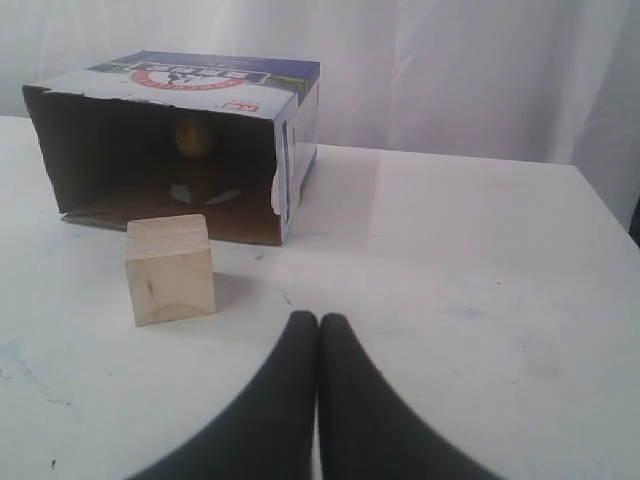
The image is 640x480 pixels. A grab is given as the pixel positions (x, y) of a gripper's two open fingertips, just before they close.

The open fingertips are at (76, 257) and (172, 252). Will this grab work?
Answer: No

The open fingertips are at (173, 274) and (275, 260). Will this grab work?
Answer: No

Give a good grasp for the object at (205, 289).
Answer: [[116, 274], [223, 260]]

